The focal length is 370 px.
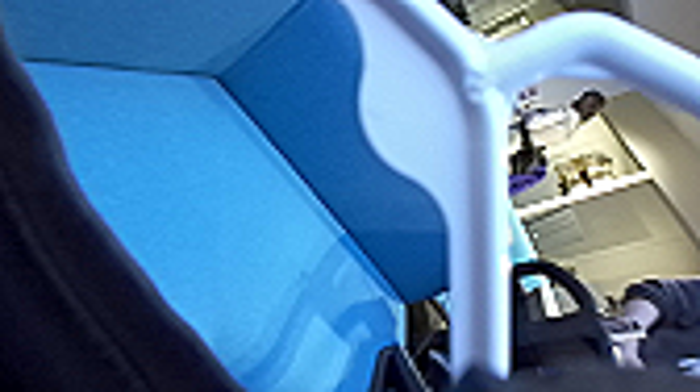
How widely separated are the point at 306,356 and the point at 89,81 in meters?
0.564

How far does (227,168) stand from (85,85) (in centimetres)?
24.6

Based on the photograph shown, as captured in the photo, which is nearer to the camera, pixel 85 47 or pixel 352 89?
pixel 85 47

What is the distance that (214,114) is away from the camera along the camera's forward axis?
71.9cm

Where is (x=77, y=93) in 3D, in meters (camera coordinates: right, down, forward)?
(-0.364, -0.153, 0.505)

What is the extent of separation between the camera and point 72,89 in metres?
0.503

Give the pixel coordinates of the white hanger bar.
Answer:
(477, 210)

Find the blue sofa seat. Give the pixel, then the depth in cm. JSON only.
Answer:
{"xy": [210, 210], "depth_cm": 62.3}

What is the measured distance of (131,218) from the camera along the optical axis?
0.504 meters

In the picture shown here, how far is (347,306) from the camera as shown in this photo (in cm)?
85.7

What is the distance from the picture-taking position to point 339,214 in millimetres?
945

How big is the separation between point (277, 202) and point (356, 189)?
8.40 inches

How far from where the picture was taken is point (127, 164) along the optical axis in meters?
0.526

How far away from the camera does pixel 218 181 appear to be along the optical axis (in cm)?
66.1

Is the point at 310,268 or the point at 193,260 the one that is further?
the point at 310,268

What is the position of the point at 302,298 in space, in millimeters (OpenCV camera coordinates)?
(-84, 180, 735)

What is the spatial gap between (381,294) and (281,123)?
517 mm

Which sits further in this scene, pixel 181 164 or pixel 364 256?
pixel 364 256

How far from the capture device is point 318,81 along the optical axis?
764mm
